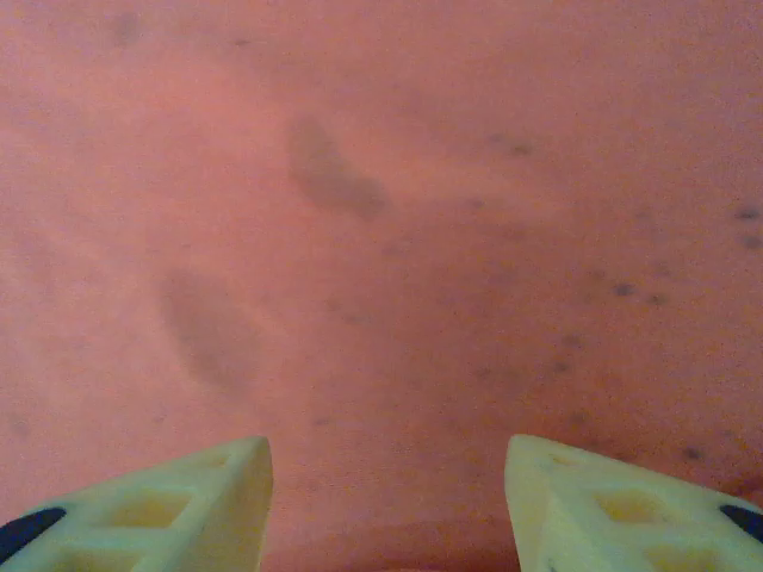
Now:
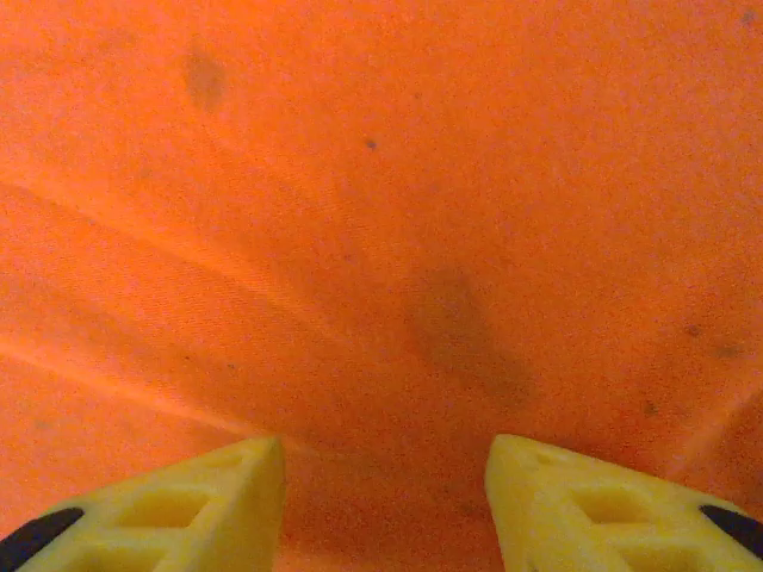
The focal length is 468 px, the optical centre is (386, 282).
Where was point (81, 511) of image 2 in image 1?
on the gripper
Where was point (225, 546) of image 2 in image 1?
on the gripper
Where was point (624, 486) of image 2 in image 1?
on the gripper
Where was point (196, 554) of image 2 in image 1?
on the gripper
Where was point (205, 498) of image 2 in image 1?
on the gripper
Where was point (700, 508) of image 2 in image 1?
on the gripper
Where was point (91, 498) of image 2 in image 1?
on the gripper
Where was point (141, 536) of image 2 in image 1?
on the gripper
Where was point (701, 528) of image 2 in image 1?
on the gripper
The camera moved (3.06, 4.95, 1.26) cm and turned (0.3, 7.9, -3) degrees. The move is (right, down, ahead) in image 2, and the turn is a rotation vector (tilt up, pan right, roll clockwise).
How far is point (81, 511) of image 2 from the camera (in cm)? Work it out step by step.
Match in image 1: it moves with the camera, so can't triangulate
Estimated depth ≈ 6.4 cm
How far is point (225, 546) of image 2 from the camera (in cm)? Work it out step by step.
Match in image 1: it moves with the camera, so can't triangulate
Estimated depth ≈ 6.2 cm
